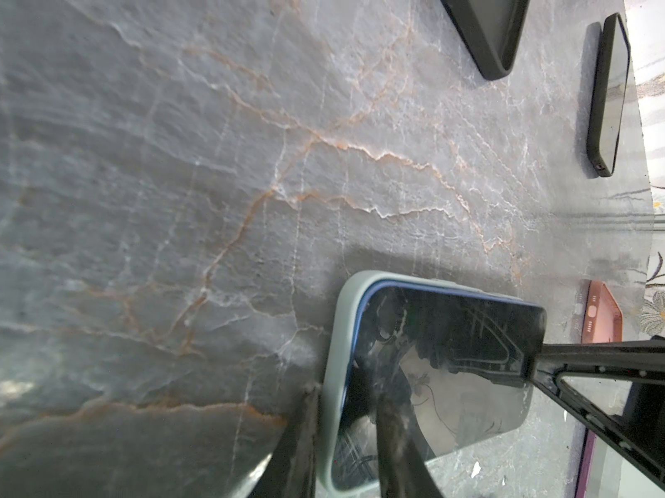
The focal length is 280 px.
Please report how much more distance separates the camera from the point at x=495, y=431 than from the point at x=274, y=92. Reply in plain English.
Around 0.065 metres, I think.

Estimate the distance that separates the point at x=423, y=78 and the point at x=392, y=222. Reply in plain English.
The distance is about 0.065 metres.

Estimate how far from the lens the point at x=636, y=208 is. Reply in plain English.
The camera is 0.462 metres from the point at x=636, y=208.

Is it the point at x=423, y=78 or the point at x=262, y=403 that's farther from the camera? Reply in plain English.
The more distant is the point at x=423, y=78.

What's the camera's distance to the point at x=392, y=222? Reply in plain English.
It's about 0.119 metres away.

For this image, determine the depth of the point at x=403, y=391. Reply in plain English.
0.108 metres or so.

